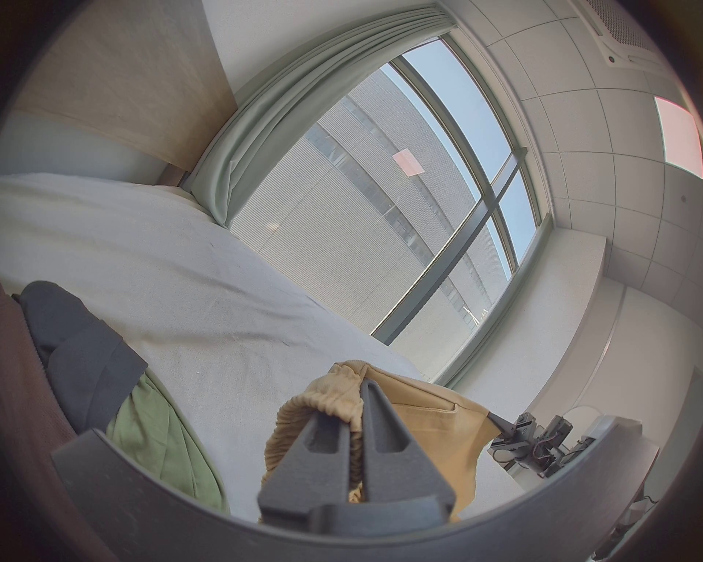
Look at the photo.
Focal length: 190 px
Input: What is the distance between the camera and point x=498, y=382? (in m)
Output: ~1.428 m
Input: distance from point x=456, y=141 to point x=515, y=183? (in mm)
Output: ~1013 mm
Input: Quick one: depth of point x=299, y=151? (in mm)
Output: ~909 mm
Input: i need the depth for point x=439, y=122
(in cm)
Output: ~112.8 cm
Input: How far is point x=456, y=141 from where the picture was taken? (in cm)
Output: ~120.7 cm
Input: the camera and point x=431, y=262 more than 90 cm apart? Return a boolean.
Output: true
